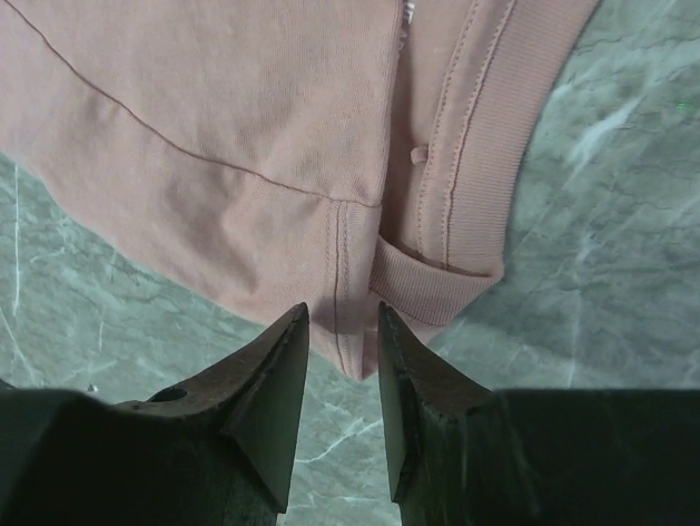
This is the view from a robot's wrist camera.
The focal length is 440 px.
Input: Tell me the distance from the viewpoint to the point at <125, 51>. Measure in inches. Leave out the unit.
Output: 6.1
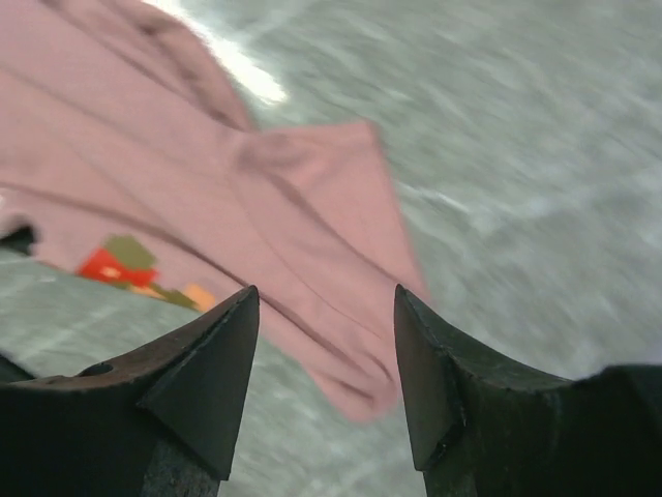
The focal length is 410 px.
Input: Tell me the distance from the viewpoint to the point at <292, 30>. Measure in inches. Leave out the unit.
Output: 11.7
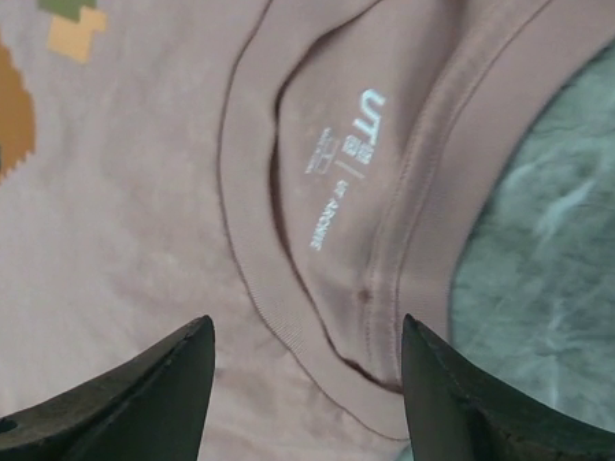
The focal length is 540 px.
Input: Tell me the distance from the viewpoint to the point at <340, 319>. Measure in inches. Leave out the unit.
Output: 7.4
